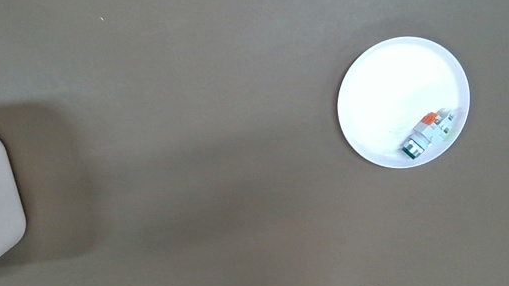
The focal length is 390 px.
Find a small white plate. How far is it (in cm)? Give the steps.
Position in the image: (405, 78)
Edge pixels: (338, 102), (469, 102)
Span in pixels = 469 - 338 = 131 px
Real span ≈ 18.5 cm
Distance from the camera = focal length * real span / span in pixels = 390 * 18.5 / 131 = 55.1 cm
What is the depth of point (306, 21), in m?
0.540
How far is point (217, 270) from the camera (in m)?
0.629
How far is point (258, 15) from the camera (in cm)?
54.0
